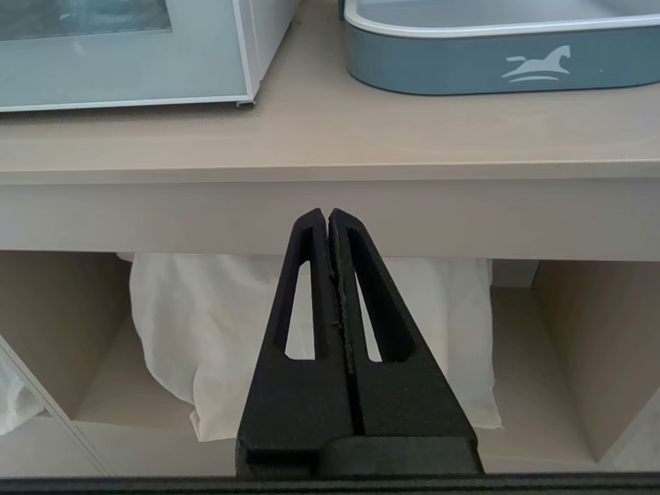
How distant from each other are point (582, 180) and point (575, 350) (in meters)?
0.47

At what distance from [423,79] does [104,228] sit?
1.101 ft

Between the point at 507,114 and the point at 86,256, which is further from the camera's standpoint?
the point at 86,256

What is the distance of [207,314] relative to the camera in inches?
24.67

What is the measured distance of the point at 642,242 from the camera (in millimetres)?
394

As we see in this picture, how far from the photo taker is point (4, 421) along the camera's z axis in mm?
713

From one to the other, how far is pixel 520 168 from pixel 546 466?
51.5 centimetres

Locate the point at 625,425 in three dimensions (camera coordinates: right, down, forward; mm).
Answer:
(380, 230, 608)

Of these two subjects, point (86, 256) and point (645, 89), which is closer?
point (645, 89)

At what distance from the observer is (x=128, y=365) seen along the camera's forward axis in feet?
2.57

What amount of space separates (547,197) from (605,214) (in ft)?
0.17

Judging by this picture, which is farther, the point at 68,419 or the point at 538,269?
the point at 538,269

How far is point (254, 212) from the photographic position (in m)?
0.39

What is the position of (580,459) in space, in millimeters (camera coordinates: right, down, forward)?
(356, 303, 666)

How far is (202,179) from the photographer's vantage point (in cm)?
35.9

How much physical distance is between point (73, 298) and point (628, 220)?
0.76 m

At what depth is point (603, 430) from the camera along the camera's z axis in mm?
650

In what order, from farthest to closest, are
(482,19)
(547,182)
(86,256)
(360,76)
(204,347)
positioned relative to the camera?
(86,256) → (204,347) → (482,19) → (360,76) → (547,182)

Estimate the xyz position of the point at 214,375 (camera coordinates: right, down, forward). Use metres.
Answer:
(-0.181, 0.198, 0.682)

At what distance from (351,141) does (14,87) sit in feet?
1.11

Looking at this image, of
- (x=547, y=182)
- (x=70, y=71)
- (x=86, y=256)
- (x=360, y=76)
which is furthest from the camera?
(x=86, y=256)

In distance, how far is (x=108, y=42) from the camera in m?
0.38

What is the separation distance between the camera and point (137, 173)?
36.1 cm
